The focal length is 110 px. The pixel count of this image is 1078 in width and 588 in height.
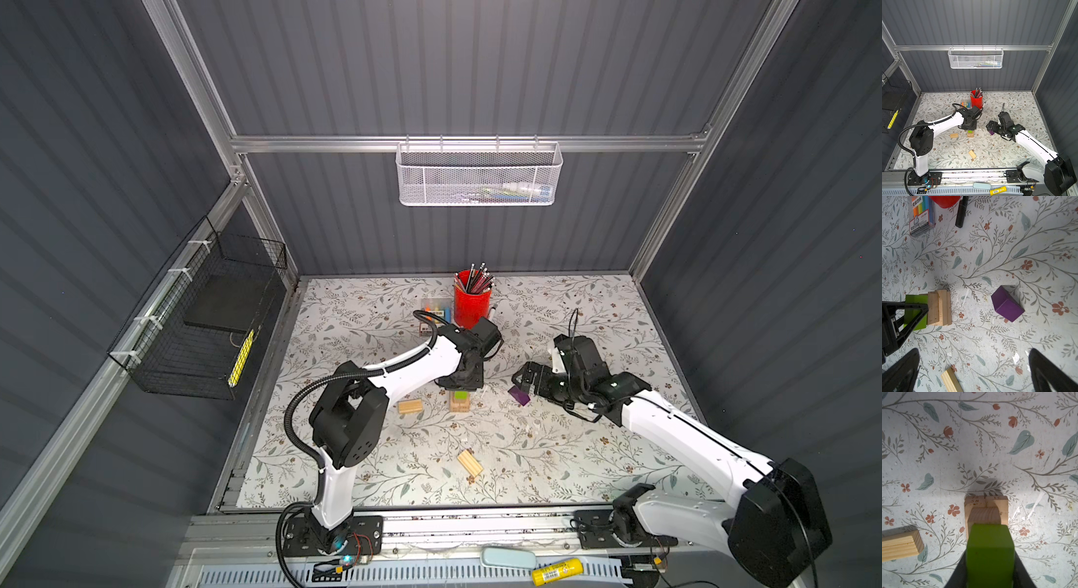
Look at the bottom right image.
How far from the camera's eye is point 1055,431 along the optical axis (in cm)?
12.6

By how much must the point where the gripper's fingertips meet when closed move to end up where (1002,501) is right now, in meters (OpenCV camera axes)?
(0.018, -0.039, 0.026)

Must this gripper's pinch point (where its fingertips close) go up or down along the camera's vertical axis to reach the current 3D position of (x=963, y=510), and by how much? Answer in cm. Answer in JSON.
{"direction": "up", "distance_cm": 2.5}

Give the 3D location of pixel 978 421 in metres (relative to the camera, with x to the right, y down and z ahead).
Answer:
(0.000, -0.076, 0.131)

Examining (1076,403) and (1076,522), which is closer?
(1076,403)

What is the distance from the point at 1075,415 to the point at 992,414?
98 millimetres

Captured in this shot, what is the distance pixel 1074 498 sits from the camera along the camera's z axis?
0.461ft

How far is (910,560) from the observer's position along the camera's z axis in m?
0.181

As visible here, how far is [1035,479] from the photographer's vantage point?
140 mm

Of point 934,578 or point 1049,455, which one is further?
point 934,578

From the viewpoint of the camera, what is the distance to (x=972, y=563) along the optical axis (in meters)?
0.067

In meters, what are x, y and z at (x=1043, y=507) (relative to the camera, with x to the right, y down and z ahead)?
(0.089, 0.022, 0.146)

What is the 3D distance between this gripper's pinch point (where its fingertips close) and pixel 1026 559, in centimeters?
11.0

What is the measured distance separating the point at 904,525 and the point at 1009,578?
16.2 cm

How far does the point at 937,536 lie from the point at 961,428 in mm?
143

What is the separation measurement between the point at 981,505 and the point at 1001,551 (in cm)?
6.1

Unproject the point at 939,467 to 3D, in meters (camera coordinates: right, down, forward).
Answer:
(-0.051, -0.027, 0.146)

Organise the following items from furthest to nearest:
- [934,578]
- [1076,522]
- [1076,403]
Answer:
[934,578]
[1076,522]
[1076,403]

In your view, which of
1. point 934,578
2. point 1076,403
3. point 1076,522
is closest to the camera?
point 1076,403

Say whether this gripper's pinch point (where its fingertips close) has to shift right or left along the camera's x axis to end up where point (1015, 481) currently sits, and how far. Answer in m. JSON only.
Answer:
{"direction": "right", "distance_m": 0.040}

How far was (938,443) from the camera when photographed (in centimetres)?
14.0

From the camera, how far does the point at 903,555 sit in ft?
0.533

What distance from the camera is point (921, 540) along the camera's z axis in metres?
0.170

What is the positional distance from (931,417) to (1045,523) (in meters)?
0.196

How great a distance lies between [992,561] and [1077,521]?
6.15 inches

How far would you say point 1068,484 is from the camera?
0.137m

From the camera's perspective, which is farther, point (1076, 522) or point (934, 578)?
point (934, 578)
